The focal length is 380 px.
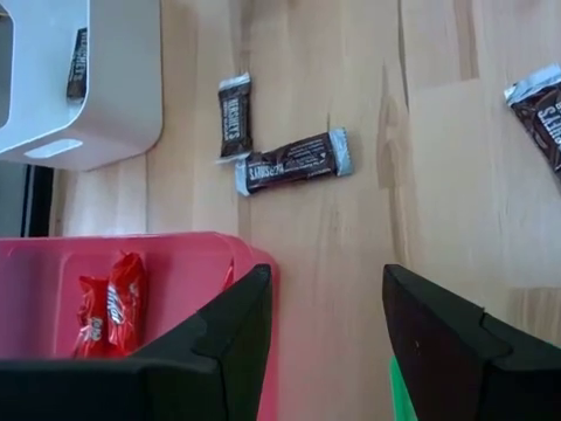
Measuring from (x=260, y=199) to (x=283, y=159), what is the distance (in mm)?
37

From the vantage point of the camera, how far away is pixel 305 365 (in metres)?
0.25

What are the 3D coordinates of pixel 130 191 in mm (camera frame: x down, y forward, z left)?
(-18, 349, 136)

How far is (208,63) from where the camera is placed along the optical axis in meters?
0.33

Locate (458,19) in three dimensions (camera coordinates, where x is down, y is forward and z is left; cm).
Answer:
(-12.3, 23.9, -11.5)

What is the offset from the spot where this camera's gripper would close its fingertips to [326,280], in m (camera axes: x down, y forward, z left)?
(0.027, 0.145, -0.017)

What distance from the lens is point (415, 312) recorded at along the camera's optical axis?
8.1cm

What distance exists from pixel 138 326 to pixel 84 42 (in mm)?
287

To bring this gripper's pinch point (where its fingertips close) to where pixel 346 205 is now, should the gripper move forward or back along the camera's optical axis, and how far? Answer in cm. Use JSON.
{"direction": "forward", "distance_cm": 14.6}

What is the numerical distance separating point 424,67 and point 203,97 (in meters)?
0.18

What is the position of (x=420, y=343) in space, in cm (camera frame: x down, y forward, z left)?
(2.9, 8.0, -3.0)

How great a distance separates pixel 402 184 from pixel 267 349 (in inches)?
6.94

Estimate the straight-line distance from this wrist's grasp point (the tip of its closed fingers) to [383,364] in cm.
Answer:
15.1

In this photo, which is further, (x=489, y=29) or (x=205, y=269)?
(x=205, y=269)

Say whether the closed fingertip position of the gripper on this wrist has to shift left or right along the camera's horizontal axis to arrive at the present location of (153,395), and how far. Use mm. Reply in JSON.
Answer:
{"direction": "left", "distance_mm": 26}

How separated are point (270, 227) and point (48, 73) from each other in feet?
0.95

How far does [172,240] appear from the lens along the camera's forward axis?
0.29m

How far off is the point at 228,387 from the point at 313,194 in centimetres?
21.2

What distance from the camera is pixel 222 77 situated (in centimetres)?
32.0

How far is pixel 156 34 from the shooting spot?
352mm

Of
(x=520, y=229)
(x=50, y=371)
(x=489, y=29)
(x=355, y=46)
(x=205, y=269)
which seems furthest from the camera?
(x=205, y=269)

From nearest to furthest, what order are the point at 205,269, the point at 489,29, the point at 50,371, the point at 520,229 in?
the point at 50,371
the point at 520,229
the point at 489,29
the point at 205,269

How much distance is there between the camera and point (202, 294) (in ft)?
0.97

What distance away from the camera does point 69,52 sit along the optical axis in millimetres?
406

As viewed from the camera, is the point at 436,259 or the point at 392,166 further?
the point at 392,166

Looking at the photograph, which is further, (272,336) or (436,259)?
(272,336)

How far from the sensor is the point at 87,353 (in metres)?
0.32
